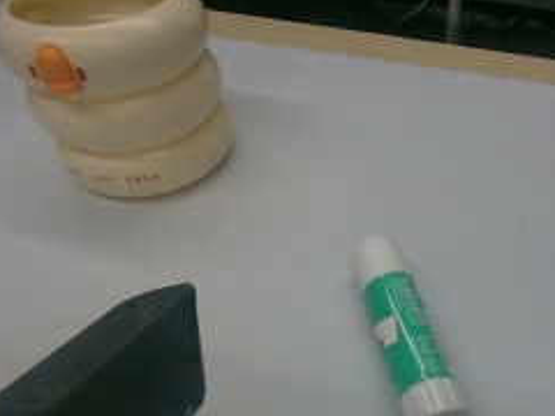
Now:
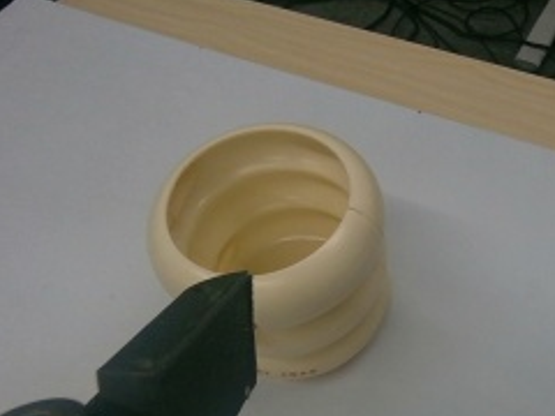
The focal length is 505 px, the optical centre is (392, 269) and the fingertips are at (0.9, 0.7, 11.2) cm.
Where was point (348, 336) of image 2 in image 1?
[190, 136]
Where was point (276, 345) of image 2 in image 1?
[113, 121]
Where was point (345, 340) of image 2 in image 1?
[189, 141]
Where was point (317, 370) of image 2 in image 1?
[159, 181]
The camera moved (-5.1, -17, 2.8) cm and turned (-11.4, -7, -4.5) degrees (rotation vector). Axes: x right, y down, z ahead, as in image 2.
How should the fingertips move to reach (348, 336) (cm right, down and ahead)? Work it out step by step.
In image 1: (190, 136)
Lens distortion: small
Corrected for the turn = (190, 136) rotated by (11.4, 7, 4.5) degrees = (261, 15)
Shift in y = 15 - 336 = -321 px
Pixels from centre = 15 - 269 = -254 px
Depth = (focal length * move down - pixels from centre * move ahead) / shift = (505 * (-17) - (-254) * 2.8) / (-321) = (-8585 - (-711.2)) / (-321) = -7873.8 / (-321) = 24.5 cm
Right of the camera = (x - centre x) * depth / focal length = (348 - 392) * 24.5 / 505 = -2.1 cm
Down from the camera = (y - centre y) * depth / focal length = (336 - 269) * 24.5 / 505 = 3.3 cm
Offset = (right, down, depth) - fingertips = (-2.1, 3.3, 24.5) - (0.9, 0.7, 11.2) = (-3.0, 2.6, 13.3) cm
Between the fingers? no
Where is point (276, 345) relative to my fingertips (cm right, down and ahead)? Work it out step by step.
In image 1: (113, 121)
Lens distortion: small
Corrected for the turn = (113, 121) rotated by (11.4, 7, 4.5) degrees = (186, -4)
Shift in y = -4 - 345 = -349 px
Pixels from centre = -4 - 269 = -273 px
Depth = (focal length * move down - pixels from centre * move ahead) / shift = (505 * (-17) - (-273) * 2.8) / (-349) = (-8585 - (-764.4)) / (-349) = -7820.6 / (-349) = 22.4 cm
Right of the camera = (x - centre x) * depth / focal length = (276 - 392) * 22.4 / 505 = -5.1 cm
Down from the camera = (y - centre y) * depth / focal length = (345 - 269) * 22.4 / 505 = 3.4 cm
Offset = (right, down, depth) - fingertips = (-5.1, 3.4, 22.4) - (0.9, 0.7, 11.2) = (-6.0, 2.7, 11.2) cm
Between the fingers? no
